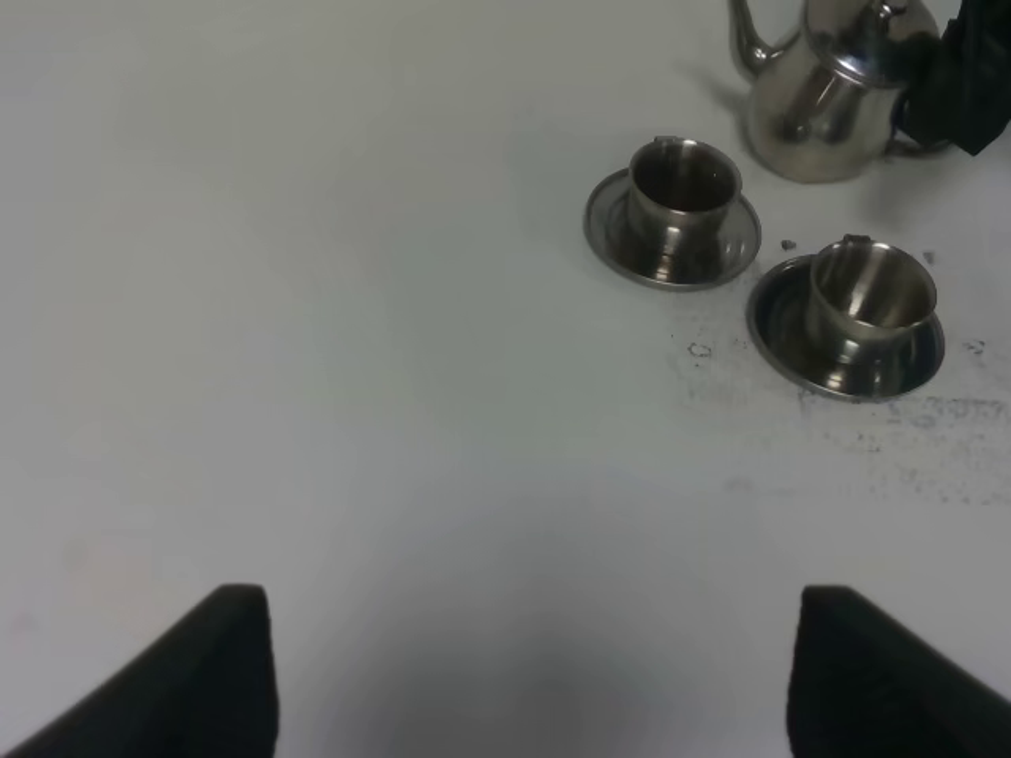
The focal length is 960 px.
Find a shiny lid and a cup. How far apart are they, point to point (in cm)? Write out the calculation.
Shiny lid: at (869, 40), depth ≈ 48.1 cm
Cup: at (872, 291), depth ≈ 46.7 cm
Difference in the image plane ≈ 12.6 cm
Depth difference = 48.1 - 46.7 = 1.4 cm
Distance = sqrt(difference in the image plane^2 + depth difference^2) = sqrt(12.6^2 + 1.4^2) = 12.7 cm
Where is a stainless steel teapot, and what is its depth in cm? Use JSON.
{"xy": [830, 86], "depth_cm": 50.0}
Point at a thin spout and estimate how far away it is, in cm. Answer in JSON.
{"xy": [752, 54], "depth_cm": 55.7}
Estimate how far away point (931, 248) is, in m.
0.529
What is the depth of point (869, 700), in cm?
10.1
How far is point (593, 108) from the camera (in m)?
0.589
